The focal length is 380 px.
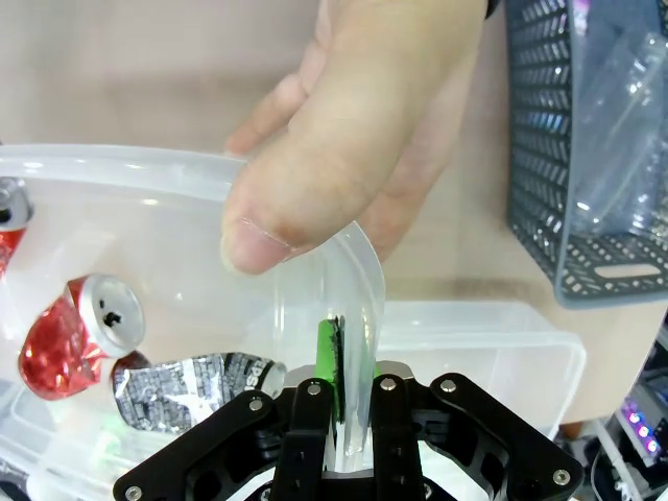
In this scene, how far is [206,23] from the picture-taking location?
27.3cm

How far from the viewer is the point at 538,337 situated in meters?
0.276

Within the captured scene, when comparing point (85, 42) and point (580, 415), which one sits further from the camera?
point (580, 415)

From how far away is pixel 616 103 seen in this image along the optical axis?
0.913 ft

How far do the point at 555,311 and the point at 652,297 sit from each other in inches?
5.57

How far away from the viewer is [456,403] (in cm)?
9.5

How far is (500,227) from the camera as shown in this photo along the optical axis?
0.339m

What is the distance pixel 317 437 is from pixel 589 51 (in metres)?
0.382

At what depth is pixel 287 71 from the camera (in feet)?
0.954

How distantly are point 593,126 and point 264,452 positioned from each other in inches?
14.89

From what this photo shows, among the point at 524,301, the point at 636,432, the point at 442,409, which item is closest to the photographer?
the point at 442,409

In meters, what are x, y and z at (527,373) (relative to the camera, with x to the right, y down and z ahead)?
(0.238, 0.142, 0.413)

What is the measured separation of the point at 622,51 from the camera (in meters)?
0.254

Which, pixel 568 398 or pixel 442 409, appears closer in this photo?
pixel 442 409

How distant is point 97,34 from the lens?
272mm

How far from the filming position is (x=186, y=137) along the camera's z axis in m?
0.315

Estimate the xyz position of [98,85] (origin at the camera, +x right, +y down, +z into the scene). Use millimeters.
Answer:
(-230, -169, 293)

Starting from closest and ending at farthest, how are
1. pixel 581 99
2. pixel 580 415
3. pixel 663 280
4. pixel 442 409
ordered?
pixel 442 409, pixel 663 280, pixel 581 99, pixel 580 415

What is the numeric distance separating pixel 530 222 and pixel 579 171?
0.099 metres

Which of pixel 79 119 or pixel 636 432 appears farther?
pixel 636 432

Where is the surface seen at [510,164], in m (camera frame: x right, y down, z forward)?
(0.158, -0.084, 0.310)

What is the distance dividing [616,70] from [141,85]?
1.495ft

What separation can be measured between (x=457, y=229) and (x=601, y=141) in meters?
0.178
